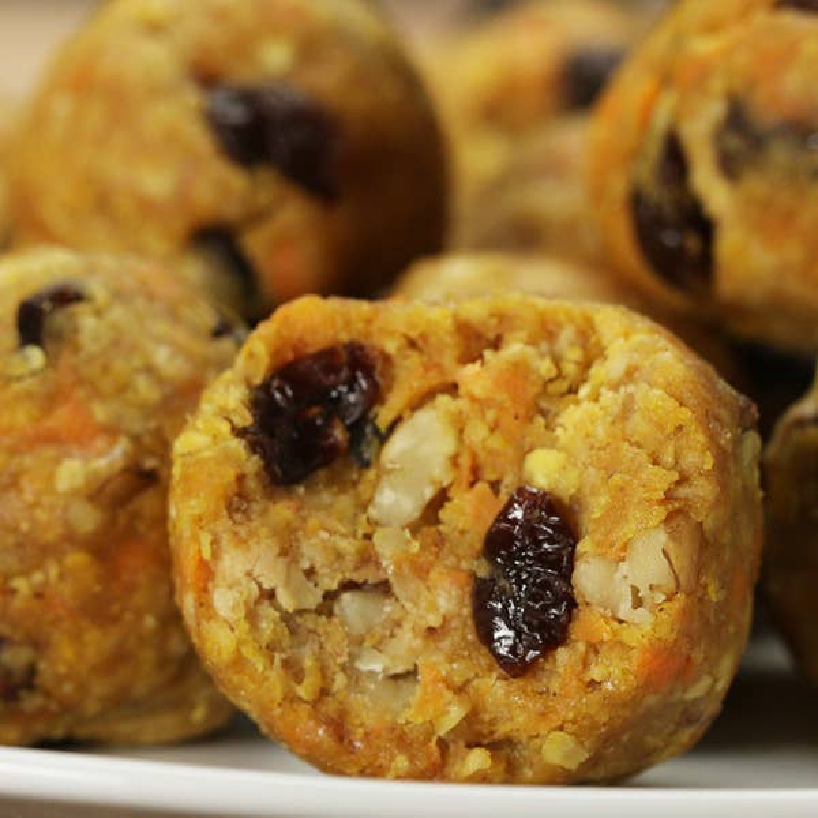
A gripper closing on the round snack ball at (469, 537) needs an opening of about 0.04 m.
